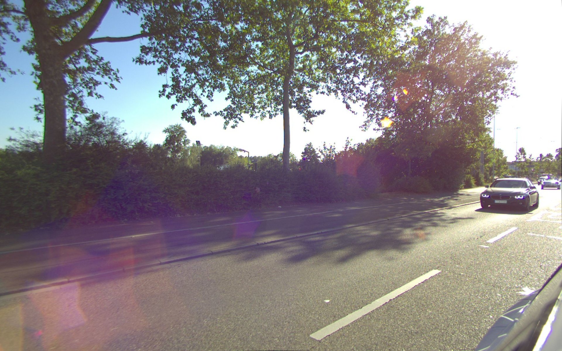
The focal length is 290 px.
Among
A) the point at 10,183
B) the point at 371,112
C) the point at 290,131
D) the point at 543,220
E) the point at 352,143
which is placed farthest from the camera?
the point at 371,112

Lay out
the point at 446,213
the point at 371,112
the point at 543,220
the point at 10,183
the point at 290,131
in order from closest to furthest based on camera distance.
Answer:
the point at 10,183, the point at 543,220, the point at 446,213, the point at 290,131, the point at 371,112

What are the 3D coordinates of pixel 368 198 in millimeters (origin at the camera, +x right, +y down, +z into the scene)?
(5341, 1456, 16961)

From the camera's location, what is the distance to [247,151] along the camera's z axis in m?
23.3

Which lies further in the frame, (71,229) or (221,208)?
(221,208)

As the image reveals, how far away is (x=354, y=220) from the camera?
9349 mm

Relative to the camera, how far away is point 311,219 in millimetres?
9286

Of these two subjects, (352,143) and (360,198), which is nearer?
(360,198)

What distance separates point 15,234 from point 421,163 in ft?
93.6

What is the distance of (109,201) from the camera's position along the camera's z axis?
26.7 ft

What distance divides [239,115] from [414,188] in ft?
46.4

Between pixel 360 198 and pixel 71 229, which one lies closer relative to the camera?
pixel 71 229

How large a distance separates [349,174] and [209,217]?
30.8ft

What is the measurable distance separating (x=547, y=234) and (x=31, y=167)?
1381cm

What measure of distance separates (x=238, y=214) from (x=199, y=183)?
67.6 inches

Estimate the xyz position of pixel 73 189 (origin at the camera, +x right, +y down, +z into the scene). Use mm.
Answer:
(-5334, 429, 7595)

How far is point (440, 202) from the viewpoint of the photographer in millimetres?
15486

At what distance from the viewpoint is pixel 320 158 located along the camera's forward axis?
17.9 m

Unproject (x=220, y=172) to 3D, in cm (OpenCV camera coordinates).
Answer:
(-212, 2, 1090)

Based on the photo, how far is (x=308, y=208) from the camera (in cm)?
1171

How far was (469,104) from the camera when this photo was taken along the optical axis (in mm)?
22147

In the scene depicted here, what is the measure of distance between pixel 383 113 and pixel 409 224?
20.2 meters

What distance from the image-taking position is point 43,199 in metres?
7.13
